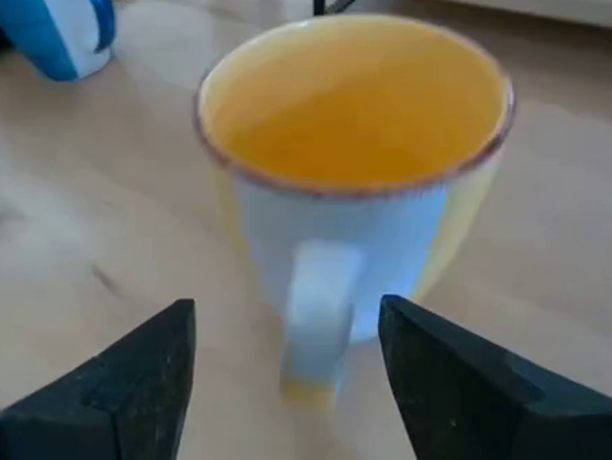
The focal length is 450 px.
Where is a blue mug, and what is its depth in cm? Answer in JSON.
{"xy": [57, 25], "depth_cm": 29.9}
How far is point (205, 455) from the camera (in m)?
0.167
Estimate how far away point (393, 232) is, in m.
0.111
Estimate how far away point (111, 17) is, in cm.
31.7
